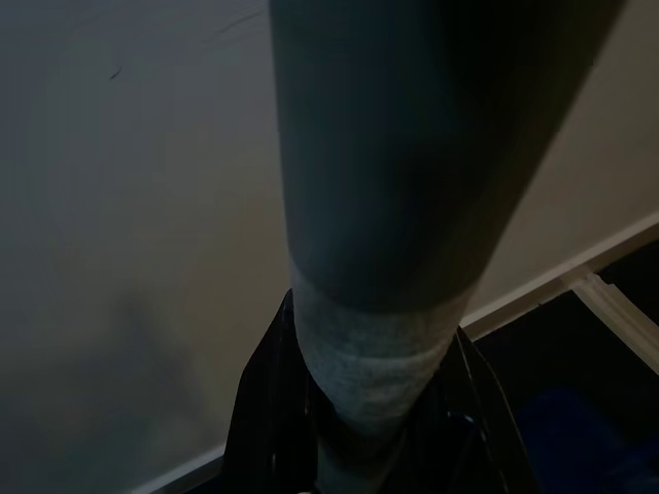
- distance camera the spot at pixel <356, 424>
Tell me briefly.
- Looks like 6.9 cm.
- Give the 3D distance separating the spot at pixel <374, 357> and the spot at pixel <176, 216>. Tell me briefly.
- ~29.1 cm
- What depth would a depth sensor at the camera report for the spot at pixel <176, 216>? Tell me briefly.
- Close to 32.0 cm.
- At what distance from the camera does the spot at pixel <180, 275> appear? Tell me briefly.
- Depth: 36.2 cm.
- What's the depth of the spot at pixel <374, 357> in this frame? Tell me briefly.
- 6.0 cm, roughly.
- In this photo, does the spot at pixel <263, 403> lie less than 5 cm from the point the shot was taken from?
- Nope
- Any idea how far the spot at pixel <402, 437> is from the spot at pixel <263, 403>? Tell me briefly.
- Just about 2.9 cm.
